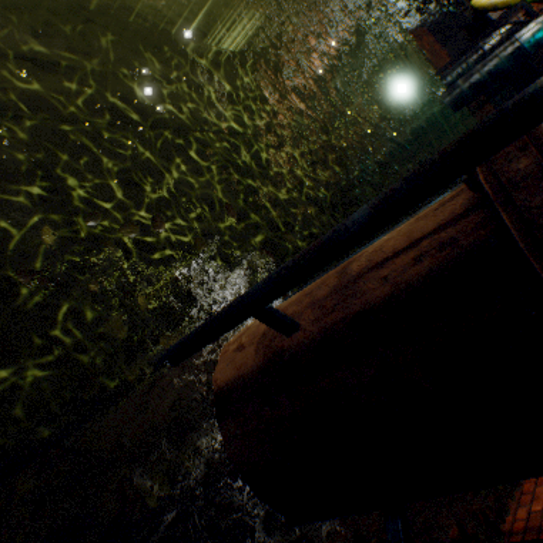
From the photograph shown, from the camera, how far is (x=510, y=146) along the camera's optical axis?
54.4 inches

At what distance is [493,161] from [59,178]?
7.46m

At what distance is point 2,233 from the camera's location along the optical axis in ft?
20.7

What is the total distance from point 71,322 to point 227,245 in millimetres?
4304

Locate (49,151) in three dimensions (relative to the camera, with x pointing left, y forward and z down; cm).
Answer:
(395, 749, -213)

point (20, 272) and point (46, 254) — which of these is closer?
point (20, 272)

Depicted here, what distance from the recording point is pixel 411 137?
1339 cm

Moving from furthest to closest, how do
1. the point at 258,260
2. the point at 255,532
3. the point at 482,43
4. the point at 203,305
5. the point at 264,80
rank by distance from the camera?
the point at 264,80, the point at 482,43, the point at 258,260, the point at 203,305, the point at 255,532

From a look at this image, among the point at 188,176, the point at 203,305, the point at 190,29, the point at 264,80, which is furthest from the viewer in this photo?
the point at 264,80

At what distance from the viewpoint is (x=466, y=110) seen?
15.2 m

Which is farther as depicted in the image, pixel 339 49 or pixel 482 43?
pixel 339 49

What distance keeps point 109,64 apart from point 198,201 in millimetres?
3566

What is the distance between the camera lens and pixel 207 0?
1067 cm

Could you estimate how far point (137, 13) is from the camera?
9771 millimetres

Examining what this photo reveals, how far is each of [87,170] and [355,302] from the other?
24.9 feet

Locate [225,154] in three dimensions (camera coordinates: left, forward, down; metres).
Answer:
(1.24, 11.60, -3.05)

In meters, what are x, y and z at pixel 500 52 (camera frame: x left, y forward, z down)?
(-5.54, 11.89, -5.46)

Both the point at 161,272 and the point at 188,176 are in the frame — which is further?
the point at 188,176

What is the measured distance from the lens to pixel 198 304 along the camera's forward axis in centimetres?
253

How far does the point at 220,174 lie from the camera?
36.1 ft

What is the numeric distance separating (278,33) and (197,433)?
18.5 metres

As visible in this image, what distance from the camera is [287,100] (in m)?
16.2

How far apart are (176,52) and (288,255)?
5.93 metres
